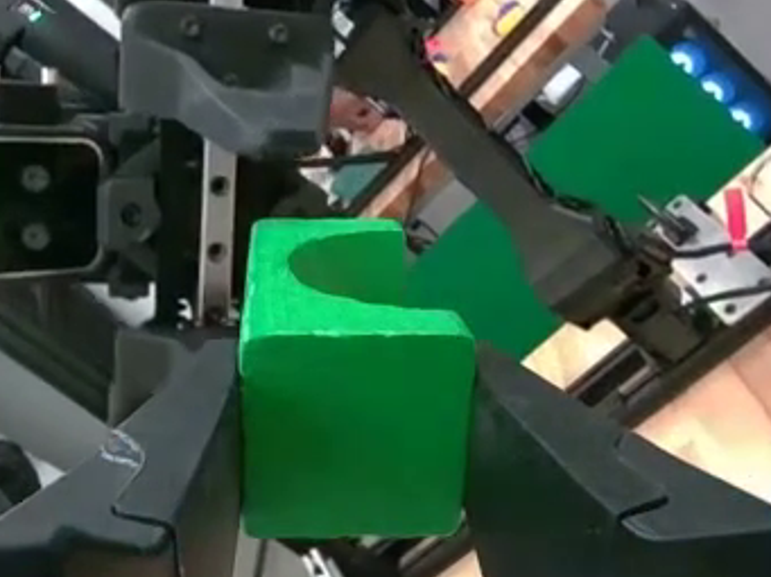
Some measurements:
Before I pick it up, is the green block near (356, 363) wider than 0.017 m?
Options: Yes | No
Yes
